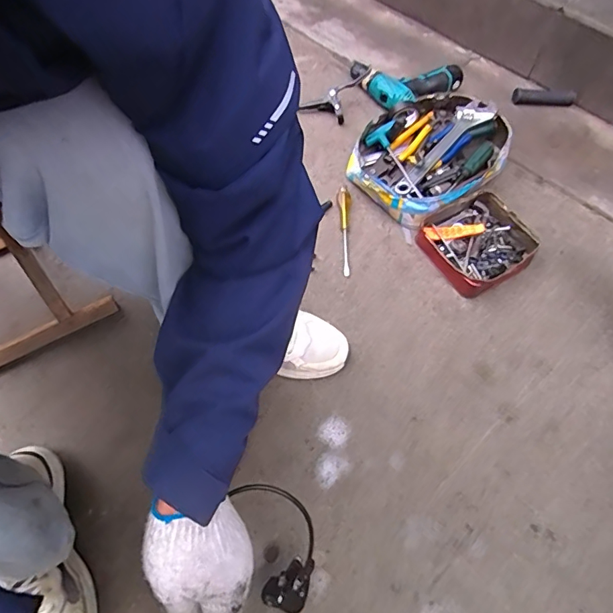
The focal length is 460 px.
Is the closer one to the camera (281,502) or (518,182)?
(281,502)

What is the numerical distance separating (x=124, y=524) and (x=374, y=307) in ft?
1.599

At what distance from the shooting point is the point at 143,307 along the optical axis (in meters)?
0.749

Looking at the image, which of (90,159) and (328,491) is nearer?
(90,159)

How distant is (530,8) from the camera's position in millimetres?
1006

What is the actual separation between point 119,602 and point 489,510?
1.628 ft

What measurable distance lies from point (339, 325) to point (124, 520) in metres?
0.416

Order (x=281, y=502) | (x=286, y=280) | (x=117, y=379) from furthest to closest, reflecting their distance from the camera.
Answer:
1. (x=117, y=379)
2. (x=281, y=502)
3. (x=286, y=280)

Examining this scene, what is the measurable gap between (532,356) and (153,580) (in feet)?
2.035

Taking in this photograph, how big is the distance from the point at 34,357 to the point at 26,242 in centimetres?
45.0

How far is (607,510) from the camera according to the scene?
620 millimetres

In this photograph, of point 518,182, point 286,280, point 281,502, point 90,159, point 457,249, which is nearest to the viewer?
point 90,159

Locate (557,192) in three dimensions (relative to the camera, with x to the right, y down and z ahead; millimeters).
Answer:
(505, -229, 919)

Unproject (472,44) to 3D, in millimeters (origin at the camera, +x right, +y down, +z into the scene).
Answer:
(422, -666, 1161)

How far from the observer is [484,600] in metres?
0.571

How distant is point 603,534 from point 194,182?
681mm

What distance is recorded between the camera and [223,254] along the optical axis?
0.341 metres

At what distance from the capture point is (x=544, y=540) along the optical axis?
1.978 ft

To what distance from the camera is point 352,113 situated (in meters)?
1.009

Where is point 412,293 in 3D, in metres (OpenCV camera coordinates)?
(0.182, -0.022, 0.782)

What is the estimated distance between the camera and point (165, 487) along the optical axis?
0.356 m

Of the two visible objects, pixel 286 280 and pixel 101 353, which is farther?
pixel 101 353

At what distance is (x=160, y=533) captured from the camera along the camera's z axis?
1.176 feet
